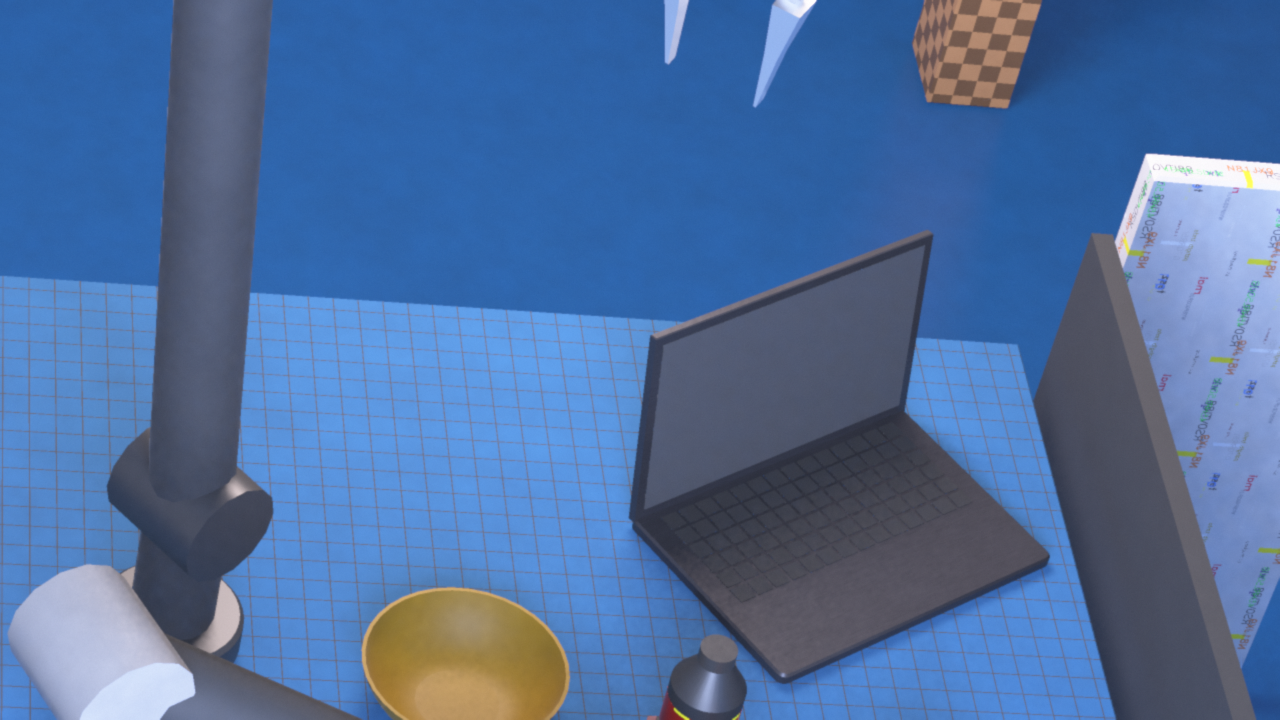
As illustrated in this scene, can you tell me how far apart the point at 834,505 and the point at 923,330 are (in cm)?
159.3

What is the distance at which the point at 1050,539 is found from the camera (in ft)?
11.62

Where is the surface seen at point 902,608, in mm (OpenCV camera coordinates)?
(220, 209, 3427)

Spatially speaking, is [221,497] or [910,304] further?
[910,304]

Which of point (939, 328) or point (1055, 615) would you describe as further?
point (939, 328)

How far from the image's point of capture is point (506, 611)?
3294mm

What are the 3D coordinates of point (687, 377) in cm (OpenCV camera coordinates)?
(3.9, 1.5, 338.8)

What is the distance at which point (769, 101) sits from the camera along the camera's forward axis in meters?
5.36

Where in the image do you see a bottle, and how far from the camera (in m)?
(706, 684), 3.180 m

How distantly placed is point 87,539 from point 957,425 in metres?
0.80

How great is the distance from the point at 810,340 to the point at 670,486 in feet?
0.57

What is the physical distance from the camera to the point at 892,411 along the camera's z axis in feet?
11.82

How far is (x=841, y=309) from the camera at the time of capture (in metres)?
3.48

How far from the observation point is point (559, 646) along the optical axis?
3.27 metres

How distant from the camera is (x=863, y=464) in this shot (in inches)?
139.71

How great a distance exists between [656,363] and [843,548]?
9.87 inches

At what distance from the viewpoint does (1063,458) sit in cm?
369.8

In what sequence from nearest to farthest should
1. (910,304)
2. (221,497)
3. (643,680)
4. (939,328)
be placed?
(221,497), (643,680), (910,304), (939,328)
